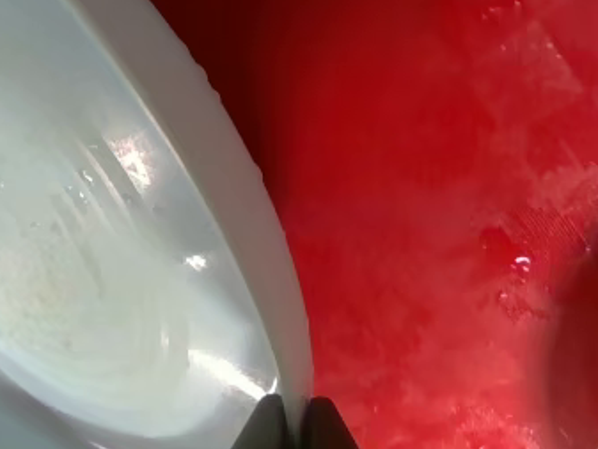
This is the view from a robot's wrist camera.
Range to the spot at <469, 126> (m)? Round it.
It's about 0.09m away.
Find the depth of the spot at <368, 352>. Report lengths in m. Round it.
Roughly 0.13m.
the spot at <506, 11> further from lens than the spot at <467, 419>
no
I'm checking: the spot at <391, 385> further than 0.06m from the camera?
yes
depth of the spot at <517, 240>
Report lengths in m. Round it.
The spot at <517, 240> sits about 0.10m away.
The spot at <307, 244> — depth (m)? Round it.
Looks like 0.12m.
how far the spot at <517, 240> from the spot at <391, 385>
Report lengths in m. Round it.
I get 0.05m.
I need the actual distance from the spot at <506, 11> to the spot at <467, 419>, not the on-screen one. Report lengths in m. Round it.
approx 0.09m
